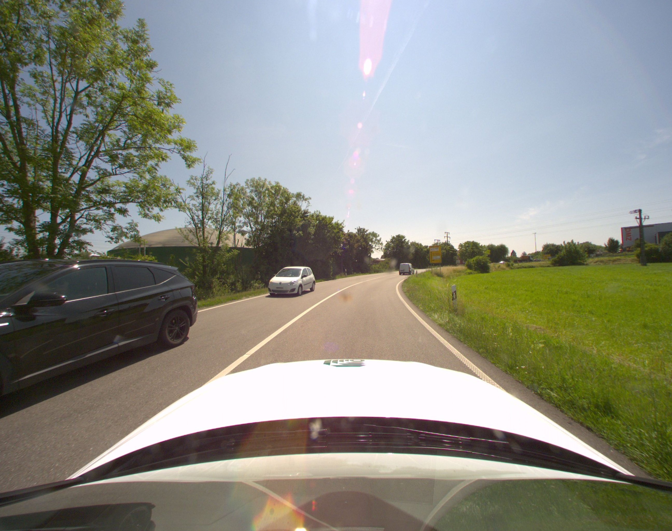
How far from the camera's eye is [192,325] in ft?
17.0

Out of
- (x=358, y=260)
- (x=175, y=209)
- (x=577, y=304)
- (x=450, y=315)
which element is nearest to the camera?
(x=450, y=315)

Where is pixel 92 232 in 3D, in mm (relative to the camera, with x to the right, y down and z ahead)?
(-8550, -1075, 8660)

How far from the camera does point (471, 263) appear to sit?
6048cm

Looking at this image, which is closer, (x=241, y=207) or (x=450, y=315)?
(x=450, y=315)

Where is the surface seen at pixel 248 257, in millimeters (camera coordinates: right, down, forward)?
(-12930, -957, 35200)

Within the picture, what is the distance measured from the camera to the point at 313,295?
1277 centimetres

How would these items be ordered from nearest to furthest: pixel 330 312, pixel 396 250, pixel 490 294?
pixel 330 312, pixel 490 294, pixel 396 250

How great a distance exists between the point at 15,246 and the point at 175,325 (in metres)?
5.93

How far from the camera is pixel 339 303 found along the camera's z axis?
33.7 feet

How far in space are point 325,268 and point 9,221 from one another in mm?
24474

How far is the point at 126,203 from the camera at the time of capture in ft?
30.1

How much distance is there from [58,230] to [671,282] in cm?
3786

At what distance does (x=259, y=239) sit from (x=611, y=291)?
2515 cm

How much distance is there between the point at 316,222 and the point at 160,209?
49.6 ft

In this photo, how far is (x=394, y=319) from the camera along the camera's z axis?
285 inches

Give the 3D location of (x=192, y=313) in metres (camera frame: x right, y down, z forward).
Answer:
(-3.07, 1.00, 5.20)

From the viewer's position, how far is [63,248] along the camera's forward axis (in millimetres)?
7531

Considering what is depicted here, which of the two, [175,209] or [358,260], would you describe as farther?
[358,260]

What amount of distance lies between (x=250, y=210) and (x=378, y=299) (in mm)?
12209

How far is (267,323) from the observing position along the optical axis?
669 centimetres

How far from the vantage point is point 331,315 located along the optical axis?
770 centimetres

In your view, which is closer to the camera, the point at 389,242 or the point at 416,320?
the point at 416,320
